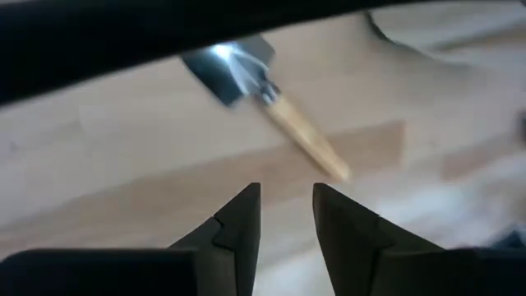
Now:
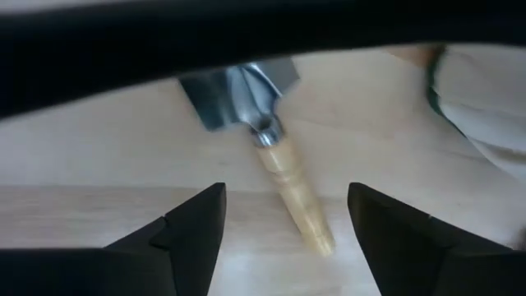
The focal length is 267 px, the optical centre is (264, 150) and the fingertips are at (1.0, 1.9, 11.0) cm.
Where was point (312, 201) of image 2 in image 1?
[320, 138]
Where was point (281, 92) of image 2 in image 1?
[266, 65]
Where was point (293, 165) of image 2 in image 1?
[292, 111]
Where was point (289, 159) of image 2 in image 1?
[289, 107]
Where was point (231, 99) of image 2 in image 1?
[233, 79]
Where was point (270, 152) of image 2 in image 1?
[274, 108]
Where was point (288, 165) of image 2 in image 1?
[288, 112]
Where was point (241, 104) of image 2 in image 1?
[241, 81]
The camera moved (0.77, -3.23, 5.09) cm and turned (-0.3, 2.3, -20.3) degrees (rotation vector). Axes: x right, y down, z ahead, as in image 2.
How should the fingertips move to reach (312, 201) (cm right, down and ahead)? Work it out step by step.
Same point in image 1: (320, 138)
Lens distortion: small
Corrected for the turn = (320, 138) rotated by (0.3, -2.3, 20.3) degrees = (310, 155)
Disparity in y = 155 - 201 = -46 px
Pixels from centre = 155 - 150 = 5 px
Depth = (focal length · move down - pixels from centre · move ahead) / disparity = (267 · (-3.23) - 5 · 5.09) / (-46) = (-862.41 - 25.45) / (-46) = -887.86 / (-46) = 19.3 cm
Right of the camera = (x - centre x) · depth / focal length = (312 - 264) · 19.3 / 267 = 3.5 cm
Down from the camera = (y - centre y) · depth / focal length = (201 - 150) · 19.3 / 267 = 3.7 cm
Offset = (right, down, depth) - fingertips = (3.5, 3.7, 19.3) - (1.0, 1.9, 11.0) = (2.5, 1.8, 8.3) cm
Between the fingers? no
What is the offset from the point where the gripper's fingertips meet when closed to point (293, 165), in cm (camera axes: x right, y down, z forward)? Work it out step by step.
Same point in image 1: (292, 111)
Lens distortion: small
Corrected for the turn = (292, 111) rotated by (0.3, -2.3, 20.3) degrees = (293, 120)
Disparity in y = 120 - 165 = -45 px
Pixels from centre = 120 - 150 = -30 px
Depth = (focal length · move down - pixels from centre · move ahead) / disparity = (267 · (-3.23) - (-30) · 5.09) / (-45) = (-862.41 - (-152.7)) / (-45) = -709.71 / (-45) = 15.8 cm
Right of the camera = (x - centre x) · depth / focal length = (293 - 264) · 15.8 / 267 = 1.7 cm
Down from the camera = (y - centre y) · depth / focal length = (165 - 150) · 15.8 / 267 = 0.9 cm
Offset = (right, down, depth) - fingertips = (1.7, 0.9, 15.8) - (1.0, 1.9, 11.0) = (0.7, -1.0, 4.8) cm
Between the fingers? no
